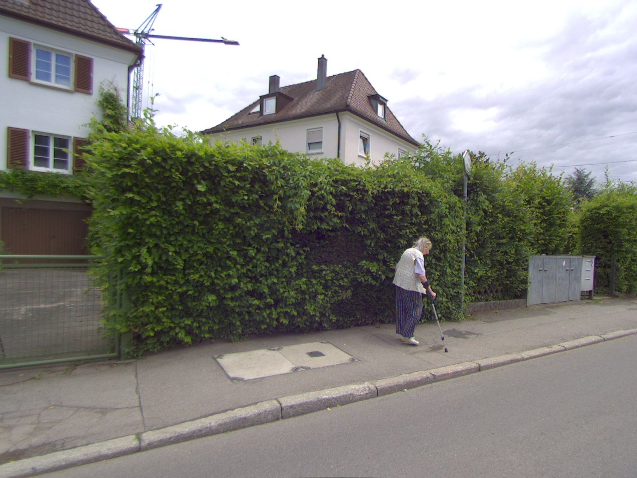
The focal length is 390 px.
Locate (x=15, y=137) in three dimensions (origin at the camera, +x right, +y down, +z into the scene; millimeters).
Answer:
(-10080, -3237, 13686)

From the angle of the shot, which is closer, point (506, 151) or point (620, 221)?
point (506, 151)

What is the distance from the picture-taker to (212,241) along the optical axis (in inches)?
200

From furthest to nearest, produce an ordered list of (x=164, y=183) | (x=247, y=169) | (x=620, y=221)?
(x=620, y=221) > (x=247, y=169) > (x=164, y=183)

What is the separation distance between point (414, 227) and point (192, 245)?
11.8 feet

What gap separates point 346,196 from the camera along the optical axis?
19.5 ft

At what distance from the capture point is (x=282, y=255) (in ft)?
18.1

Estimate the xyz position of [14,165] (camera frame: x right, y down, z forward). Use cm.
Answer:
(-1015, -236, 1375)

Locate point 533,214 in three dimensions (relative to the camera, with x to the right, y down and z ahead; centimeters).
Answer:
(516, -58, 913)

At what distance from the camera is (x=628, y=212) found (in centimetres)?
1069

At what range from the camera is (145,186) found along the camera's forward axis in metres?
4.64

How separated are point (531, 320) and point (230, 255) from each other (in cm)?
563

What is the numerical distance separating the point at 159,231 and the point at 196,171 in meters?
0.82

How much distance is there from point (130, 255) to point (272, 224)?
1757mm

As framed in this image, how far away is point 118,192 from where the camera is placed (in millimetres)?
4527

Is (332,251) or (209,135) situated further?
(332,251)

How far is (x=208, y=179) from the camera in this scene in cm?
499

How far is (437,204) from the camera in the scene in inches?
265

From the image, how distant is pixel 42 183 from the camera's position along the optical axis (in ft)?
45.3

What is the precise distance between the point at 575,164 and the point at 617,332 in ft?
274

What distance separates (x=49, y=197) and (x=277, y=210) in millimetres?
12566

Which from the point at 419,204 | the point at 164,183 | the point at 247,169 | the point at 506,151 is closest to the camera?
the point at 164,183

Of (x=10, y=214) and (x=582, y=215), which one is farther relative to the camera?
(x=10, y=214)
